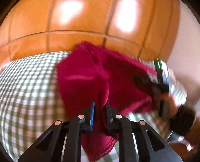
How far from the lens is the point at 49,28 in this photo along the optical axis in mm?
287

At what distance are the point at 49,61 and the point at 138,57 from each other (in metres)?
0.717

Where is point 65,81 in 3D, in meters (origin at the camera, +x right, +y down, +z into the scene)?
(-0.085, -0.005, 0.176)

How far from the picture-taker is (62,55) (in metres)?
0.342

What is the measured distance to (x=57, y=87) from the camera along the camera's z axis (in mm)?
189

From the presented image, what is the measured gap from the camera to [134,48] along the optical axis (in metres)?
0.577

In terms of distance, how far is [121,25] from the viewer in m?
0.420

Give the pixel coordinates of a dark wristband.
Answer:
[182, 115]

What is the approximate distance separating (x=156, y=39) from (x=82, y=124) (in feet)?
3.152

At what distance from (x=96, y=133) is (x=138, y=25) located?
0.715 meters

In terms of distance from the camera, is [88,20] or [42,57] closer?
[42,57]

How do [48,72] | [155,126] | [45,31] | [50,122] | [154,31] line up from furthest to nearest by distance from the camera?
[154,31], [45,31], [48,72], [155,126], [50,122]

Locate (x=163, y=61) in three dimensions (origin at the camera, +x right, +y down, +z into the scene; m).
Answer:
(0.228, -0.077, 0.200)

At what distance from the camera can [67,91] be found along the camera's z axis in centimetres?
16.1

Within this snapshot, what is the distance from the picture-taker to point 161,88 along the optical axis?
20.4cm

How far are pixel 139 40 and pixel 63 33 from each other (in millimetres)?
595

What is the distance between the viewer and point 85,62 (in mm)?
240

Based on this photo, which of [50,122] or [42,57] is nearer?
[50,122]
